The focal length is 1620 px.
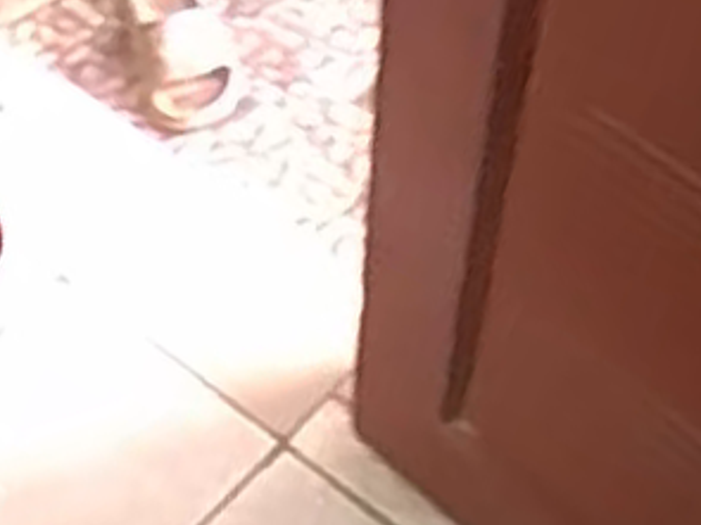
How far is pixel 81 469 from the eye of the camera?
1.522 m

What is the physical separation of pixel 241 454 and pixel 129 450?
0.107 m

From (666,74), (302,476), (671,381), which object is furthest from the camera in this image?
(302,476)

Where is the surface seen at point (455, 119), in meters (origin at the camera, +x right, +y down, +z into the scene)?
(0.068, -0.094, 1.081)

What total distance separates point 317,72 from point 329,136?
0.098m

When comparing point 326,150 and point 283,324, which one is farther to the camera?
point 326,150

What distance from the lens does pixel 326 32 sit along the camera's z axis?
74.57 inches

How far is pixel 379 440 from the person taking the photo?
153.9cm

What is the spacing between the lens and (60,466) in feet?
4.980

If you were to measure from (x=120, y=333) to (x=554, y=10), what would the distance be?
0.771 meters

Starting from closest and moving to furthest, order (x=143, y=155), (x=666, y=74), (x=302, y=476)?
(x=666, y=74), (x=302, y=476), (x=143, y=155)

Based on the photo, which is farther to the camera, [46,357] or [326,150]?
[326,150]

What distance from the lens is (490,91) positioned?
1.033m

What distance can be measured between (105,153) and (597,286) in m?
0.831

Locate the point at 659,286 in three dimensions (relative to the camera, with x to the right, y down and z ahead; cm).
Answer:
(18.7, 1.5, 101.2)

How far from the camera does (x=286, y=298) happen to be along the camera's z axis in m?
1.676

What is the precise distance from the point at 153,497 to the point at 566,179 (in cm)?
65.4

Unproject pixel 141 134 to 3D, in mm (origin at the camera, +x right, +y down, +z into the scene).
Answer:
(-232, -143, 1787)

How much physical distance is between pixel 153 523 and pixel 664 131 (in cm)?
74.1

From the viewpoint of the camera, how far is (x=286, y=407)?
1575 millimetres

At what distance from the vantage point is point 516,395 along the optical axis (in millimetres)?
1224

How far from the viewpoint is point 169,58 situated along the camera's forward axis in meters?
1.847
